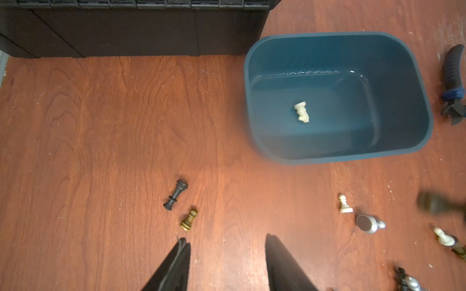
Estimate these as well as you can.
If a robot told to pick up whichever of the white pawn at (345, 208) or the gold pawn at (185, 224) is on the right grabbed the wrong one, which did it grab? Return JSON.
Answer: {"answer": "the gold pawn"}
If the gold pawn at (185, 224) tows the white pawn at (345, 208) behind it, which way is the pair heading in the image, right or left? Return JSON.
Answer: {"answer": "left"}
